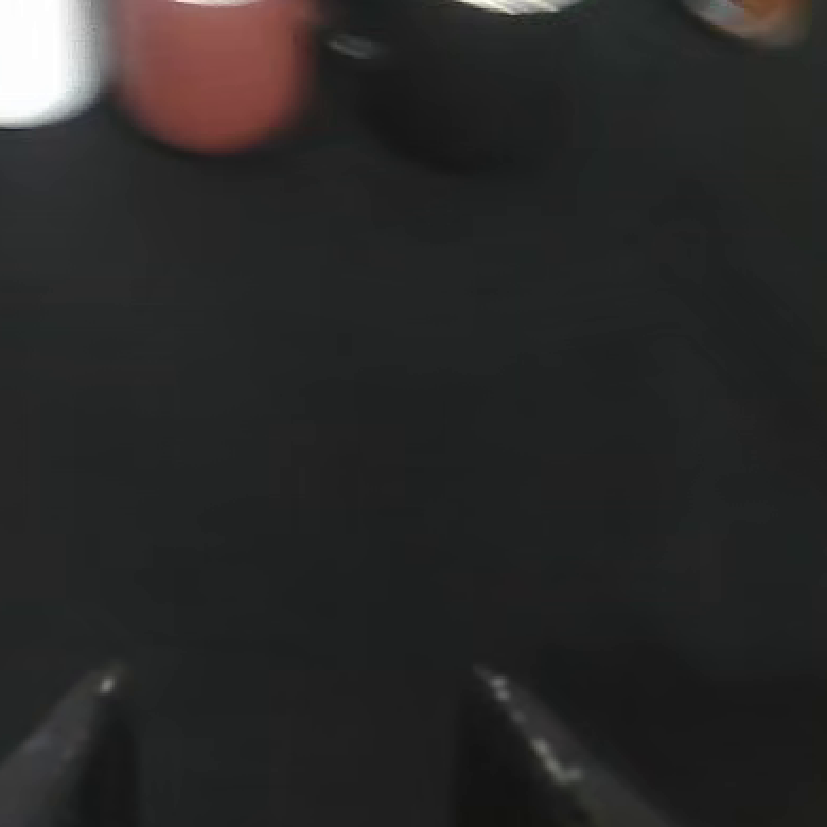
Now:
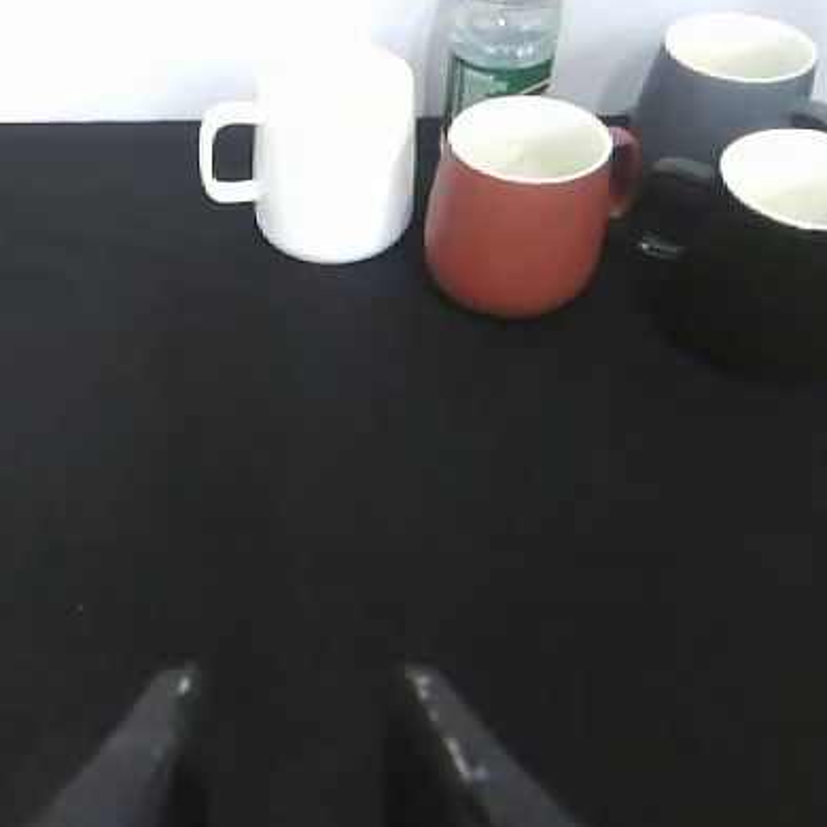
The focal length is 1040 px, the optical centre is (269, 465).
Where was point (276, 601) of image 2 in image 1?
[41, 529]
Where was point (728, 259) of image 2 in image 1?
[433, 56]
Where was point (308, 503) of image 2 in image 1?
[53, 411]
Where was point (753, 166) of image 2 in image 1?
out of view
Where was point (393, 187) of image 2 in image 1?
[67, 24]
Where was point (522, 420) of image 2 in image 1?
[261, 269]
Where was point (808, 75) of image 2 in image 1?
out of view
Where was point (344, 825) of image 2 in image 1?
[163, 751]
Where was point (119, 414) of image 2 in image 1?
out of view
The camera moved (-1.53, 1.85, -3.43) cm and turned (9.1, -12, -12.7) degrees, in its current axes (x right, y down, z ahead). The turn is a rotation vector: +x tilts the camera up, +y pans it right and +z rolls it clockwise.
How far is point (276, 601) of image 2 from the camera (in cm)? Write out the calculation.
In image 1: (41, 529)
Lens distortion: small
Corrected for the turn = (41, 529) rotated by (-9.1, 12, 12.7) degrees = (232, 665)
Shift in y = 665 - 601 = 64 px
Pixels from centre = 665 - 465 = 200 px
Depth = (focal length * move down - pixels from centre * move ahead) / shift = (1040 * 1.85 - 200 * (-3.43)) / 64 = (1924 - (-686)) / 64 = 2610 / 64 = 40.8 cm
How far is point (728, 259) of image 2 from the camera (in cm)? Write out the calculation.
In image 1: (433, 56)
Lens distortion: small
Corrected for the turn = (433, 56) rotated by (-9.1, 12, 12.7) degrees = (724, 287)
Shift in y = 287 - 259 = 28 px
Pixels from centre = 287 - 465 = -178 px
Depth = (focal length * move down - pixels from centre * move ahead) / shift = (1040 * 1.85 - (-178) * (-3.43)) / 28 = (1924 - 610.54) / 28 = 1313.46 / 28 = 46.9 cm
